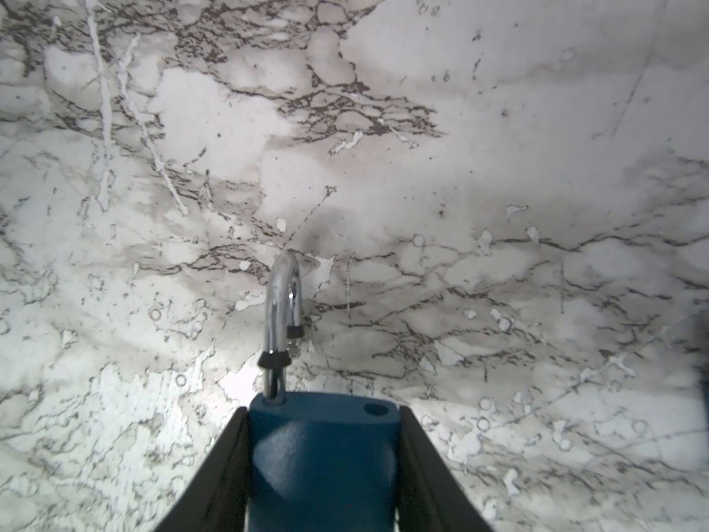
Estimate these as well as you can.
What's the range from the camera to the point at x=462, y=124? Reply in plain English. Estimated at 0.125 meters.
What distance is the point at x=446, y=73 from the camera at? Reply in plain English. 0.124 meters, roughly.
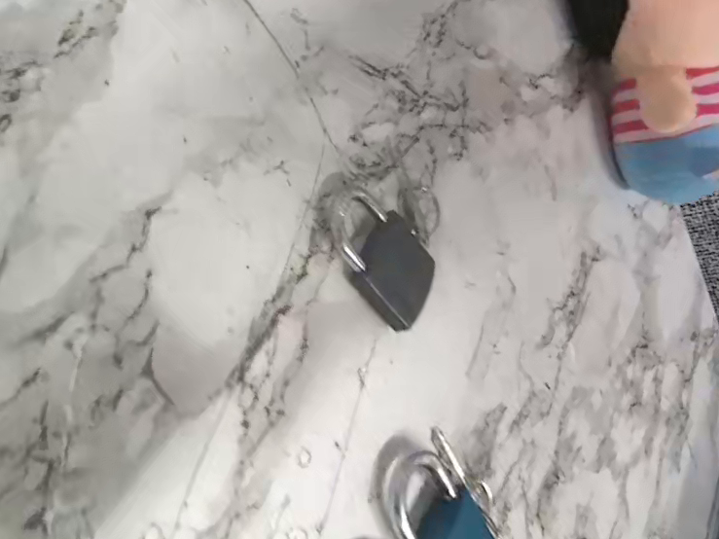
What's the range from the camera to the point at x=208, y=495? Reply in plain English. Estimated at 0.183 meters.
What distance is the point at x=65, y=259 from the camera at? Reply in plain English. 0.162 meters, roughly.
